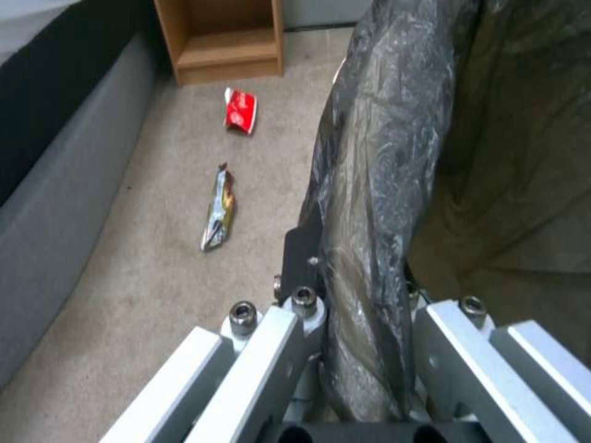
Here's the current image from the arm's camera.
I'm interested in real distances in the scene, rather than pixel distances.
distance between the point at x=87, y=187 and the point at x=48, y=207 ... 0.109 meters
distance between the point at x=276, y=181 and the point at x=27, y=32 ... 0.525 meters
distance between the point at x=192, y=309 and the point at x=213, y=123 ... 0.509 meters
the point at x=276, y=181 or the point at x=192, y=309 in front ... The point at x=192, y=309
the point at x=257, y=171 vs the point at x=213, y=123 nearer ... The point at x=257, y=171
